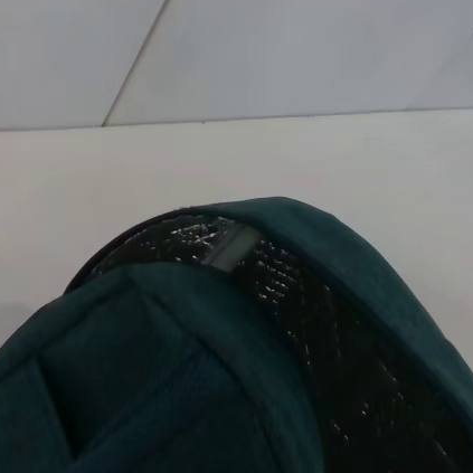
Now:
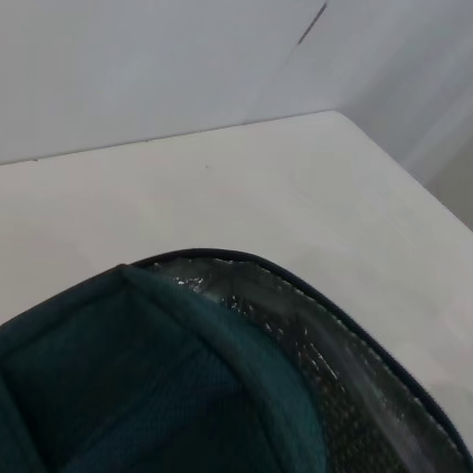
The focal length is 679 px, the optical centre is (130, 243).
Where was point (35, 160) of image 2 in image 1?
[202, 123]
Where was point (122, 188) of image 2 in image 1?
[281, 158]
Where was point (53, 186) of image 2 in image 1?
[217, 148]
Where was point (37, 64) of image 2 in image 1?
[225, 26]
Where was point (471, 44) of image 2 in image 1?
out of view
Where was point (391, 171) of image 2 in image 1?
out of view
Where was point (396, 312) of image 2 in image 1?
out of view
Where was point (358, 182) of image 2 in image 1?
out of view
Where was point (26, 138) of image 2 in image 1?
[199, 99]
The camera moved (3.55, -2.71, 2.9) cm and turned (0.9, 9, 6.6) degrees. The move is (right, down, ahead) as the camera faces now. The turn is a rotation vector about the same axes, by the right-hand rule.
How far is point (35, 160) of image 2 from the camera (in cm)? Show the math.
Same point in image 1: (202, 123)
Lens distortion: small
Corrected for the turn = (202, 123) rotated by (-0.9, -9, -6.6) degrees = (82, 133)
Shift in x = 82 - 35 = 47 px
Pixels from centre = 82 - 130 = -48 px
Depth = (focal length · move right - pixels from centre · move ahead) / shift = (679 · 3.55 - (-48) · 2.9) / 47 = (2410.45 - (-139.2)) / 47 = 2549.65 / 47 = 54.2 cm
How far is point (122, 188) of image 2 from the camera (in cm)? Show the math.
Same point in image 1: (281, 158)
Lens distortion: small
Corrected for the turn = (281, 158) rotated by (-0.9, -9, -6.6) degrees = (162, 160)
Shift in x = 162 - 122 = 40 px
Pixels from centre = 162 - 130 = 32 px
Depth = (focal length · move right - pixels from centre · move ahead) / shift = (679 · 3.55 - 32 · 2.9) / 40 = (2410.45 - 92.8) / 40 = 2317.65 / 40 = 57.9 cm
